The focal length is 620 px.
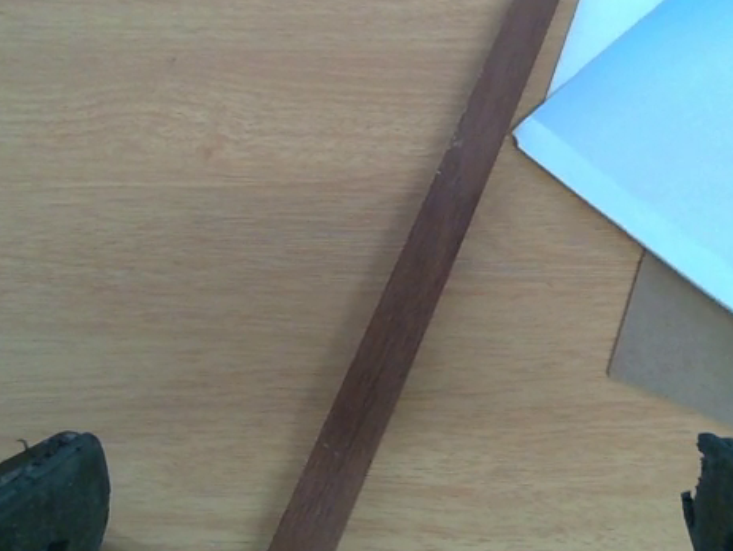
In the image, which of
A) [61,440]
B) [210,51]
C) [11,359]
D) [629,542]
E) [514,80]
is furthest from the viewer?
[210,51]

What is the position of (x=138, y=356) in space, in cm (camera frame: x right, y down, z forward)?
(-9.1, 3.2, 25.4)

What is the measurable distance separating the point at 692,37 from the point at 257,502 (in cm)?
30.2

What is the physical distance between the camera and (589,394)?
245 millimetres

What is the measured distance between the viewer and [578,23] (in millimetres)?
312

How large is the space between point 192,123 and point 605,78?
0.662 ft

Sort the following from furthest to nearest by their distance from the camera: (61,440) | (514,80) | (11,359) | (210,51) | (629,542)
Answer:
(210,51)
(514,80)
(11,359)
(629,542)
(61,440)

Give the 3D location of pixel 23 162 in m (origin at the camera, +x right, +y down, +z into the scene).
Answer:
(-0.157, -0.052, 0.287)

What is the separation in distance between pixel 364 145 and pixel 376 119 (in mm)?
15

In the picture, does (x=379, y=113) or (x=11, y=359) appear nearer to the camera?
(x=11, y=359)

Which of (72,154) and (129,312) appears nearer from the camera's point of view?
(129,312)

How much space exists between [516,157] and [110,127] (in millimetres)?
190

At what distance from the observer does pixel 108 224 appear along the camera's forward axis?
275 millimetres

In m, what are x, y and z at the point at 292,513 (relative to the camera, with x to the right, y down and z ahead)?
(-0.025, 0.083, 0.220)

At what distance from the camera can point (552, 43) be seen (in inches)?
12.12

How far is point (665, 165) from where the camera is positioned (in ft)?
0.921

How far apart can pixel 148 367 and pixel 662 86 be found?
0.888 ft

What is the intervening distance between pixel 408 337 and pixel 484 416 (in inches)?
1.71

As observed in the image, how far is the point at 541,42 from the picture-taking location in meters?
0.293

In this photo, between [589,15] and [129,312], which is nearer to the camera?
[129,312]

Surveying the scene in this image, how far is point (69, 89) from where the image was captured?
300mm

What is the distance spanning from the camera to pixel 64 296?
0.865 ft

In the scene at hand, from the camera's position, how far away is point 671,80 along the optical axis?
297 millimetres
